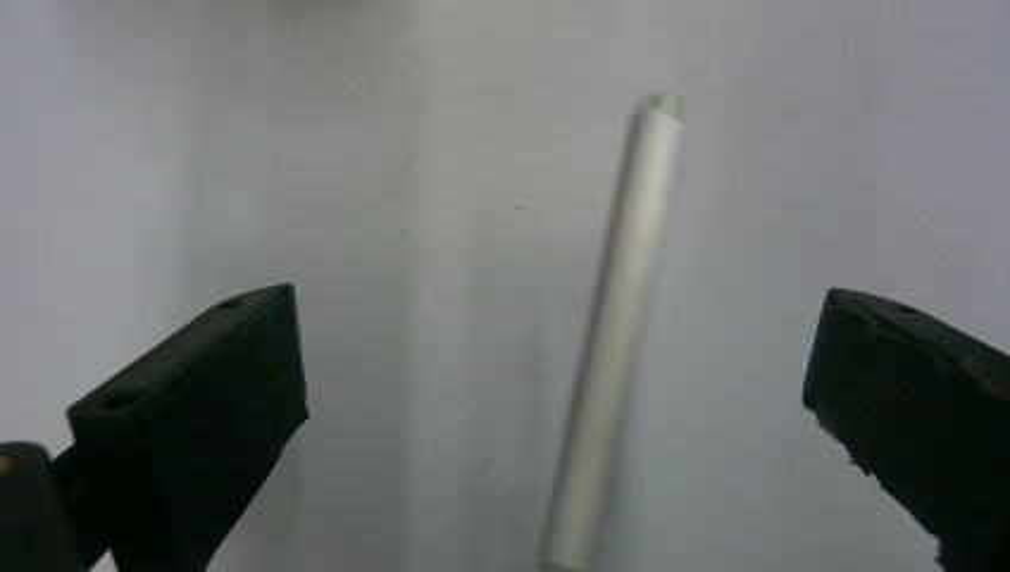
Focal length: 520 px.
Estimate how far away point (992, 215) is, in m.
0.162
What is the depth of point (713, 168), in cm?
16.3
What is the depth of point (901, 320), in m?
0.073
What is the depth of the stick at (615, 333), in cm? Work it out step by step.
True size ≈ 1.6 cm
Endpoints: (588, 328), (640, 339)
Apparent size = √((640 − 588)² + (339 − 328)²) = 53 px
Depth = focal length × true size / apparent size = 520 × 1.6 / 53 = 15.7 cm
